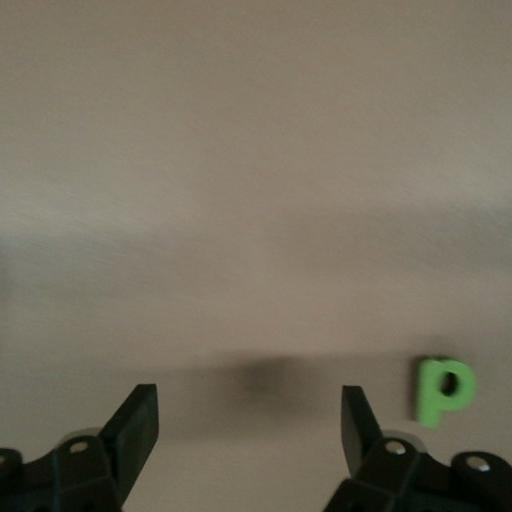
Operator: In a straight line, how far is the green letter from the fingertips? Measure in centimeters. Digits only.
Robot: 9.0
